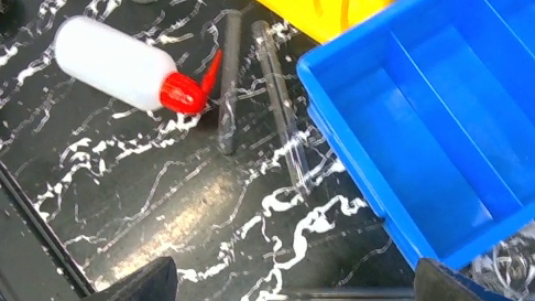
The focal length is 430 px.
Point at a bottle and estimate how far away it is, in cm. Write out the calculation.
Position in the image: (95, 53)
Opposite edges: (55, 48), (211, 88)
Apparent size = √((211 - 55)² + (88 - 48)²) = 161 px
Physical size ≈ 14.9 cm
Depth = focal length · physical size / apparent size = 430 · 14.9 / 161 = 39.8 cm
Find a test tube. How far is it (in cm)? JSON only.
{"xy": [281, 105], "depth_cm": 42.2}
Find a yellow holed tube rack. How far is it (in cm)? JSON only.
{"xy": [315, 7], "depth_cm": 40.8}
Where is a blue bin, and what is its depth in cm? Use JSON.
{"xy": [482, 99], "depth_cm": 40.4}
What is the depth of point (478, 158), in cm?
34.4
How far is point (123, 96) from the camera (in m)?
0.40
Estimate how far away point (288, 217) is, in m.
0.40
